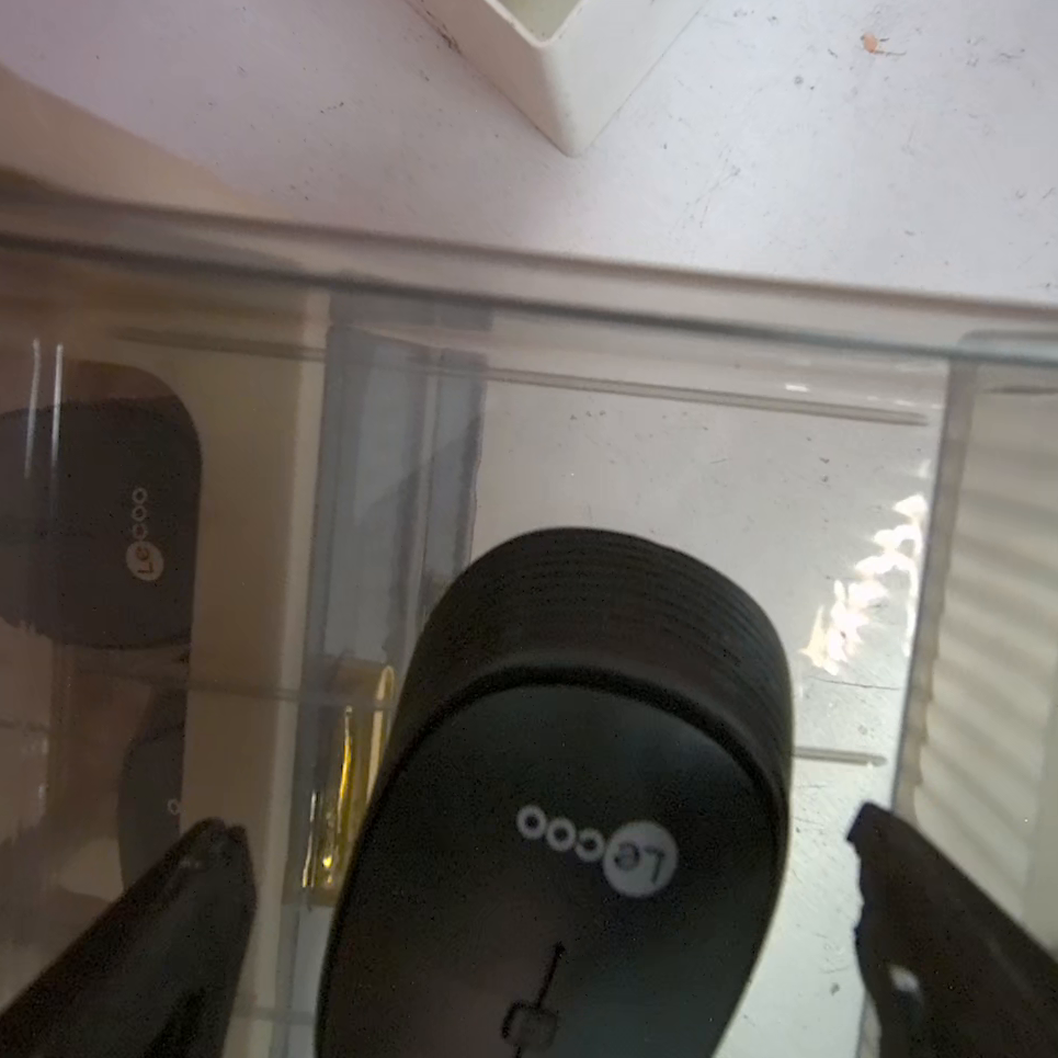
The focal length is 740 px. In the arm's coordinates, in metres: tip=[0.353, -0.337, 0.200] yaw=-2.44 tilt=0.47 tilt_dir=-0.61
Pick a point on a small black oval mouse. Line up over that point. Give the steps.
Small black oval mouse: pixel (638, 869)
Going straight down, the gripper lands at: (544, 855)
Error right in the picture ≈ 0.012 m
Error up in the picture ≈ -0.001 m
Picture right, in the arm's axes = (cos(yaw), sin(yaw)) = (cos(-2.44), sin(-2.44)) = (-0.764, -0.645)
Picture up, in the arm's axes = (-sin(yaw), cos(yaw)) = (0.645, -0.764)
Move = error right * picture right + error up * picture up = 0.012 * (-0.764, -0.645) + (-0.001) * (0.645, -0.764) = (-0.010, -0.007) m
Target = tip + move = (0.353, -0.337) + (-0.010, -0.007) = (0.343, -0.344) m
Length of the move = sqrt((-0.010)^2 + (-0.007)^2) = 0.012 m
Lined up already (within 0.02 m)? 0.012 < 0.02, so yes
